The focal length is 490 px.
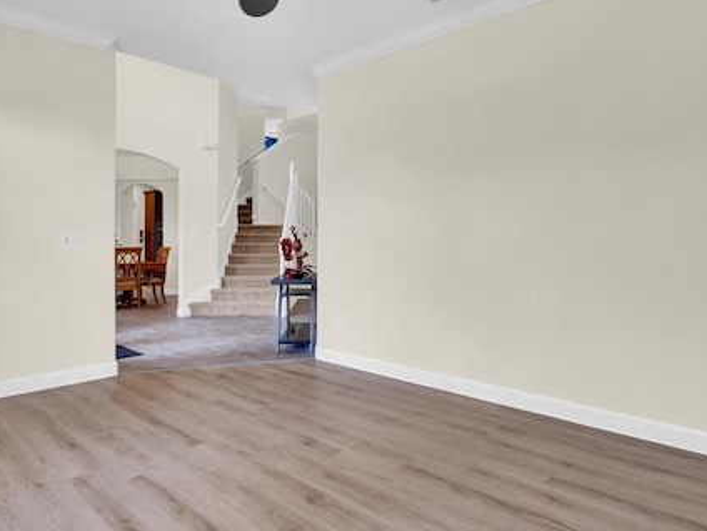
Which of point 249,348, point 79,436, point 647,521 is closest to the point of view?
point 647,521

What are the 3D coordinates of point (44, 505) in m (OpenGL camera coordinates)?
(-1.43, -1.10, -2.28)

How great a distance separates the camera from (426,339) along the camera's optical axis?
4.22 metres

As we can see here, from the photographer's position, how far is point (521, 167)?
362cm

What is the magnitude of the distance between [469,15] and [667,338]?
2.68m

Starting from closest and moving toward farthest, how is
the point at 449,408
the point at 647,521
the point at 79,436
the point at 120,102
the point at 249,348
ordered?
the point at 647,521, the point at 79,436, the point at 449,408, the point at 249,348, the point at 120,102

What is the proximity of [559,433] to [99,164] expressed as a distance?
13.8 ft

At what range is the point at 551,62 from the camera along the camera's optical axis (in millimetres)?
3440

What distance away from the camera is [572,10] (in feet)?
10.9

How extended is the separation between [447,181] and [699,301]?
190cm

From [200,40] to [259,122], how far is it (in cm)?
788

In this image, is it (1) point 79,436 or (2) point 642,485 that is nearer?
(2) point 642,485

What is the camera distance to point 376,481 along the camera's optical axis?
8.44ft

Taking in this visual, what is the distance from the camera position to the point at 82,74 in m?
4.14

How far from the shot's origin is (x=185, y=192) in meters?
7.79

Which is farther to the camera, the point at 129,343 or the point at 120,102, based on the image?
the point at 120,102

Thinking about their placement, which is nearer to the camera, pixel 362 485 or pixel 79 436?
pixel 362 485

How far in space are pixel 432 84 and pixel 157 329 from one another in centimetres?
478

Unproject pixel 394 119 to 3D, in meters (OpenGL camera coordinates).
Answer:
(0.36, 1.32, -4.41)

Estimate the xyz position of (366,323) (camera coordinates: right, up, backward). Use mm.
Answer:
(111, -537, -4701)

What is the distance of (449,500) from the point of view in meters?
2.40

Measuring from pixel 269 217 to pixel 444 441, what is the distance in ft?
24.5

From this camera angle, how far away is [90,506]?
2.27 metres
